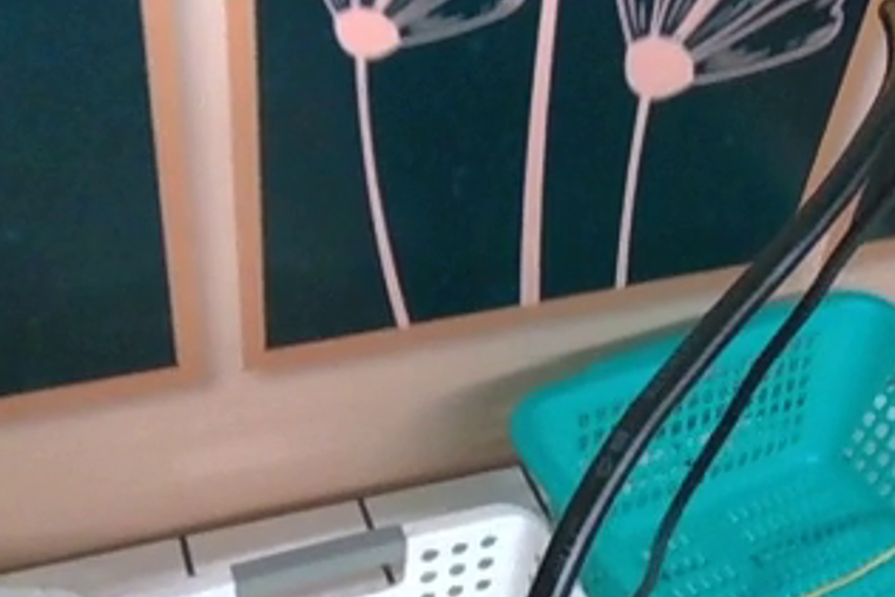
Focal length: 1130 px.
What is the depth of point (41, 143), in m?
0.442
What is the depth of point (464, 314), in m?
0.590
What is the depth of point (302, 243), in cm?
52.2
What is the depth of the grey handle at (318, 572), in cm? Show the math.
Real size ≈ 7.7 cm
Edges: (238, 594), (405, 550)
Size in the image = √((405 - 238)² + (594 - 550)²) = 173 px
Distance = focal length × real size / size in the image = 1130 × 7.7 / 173 = 50.3 cm
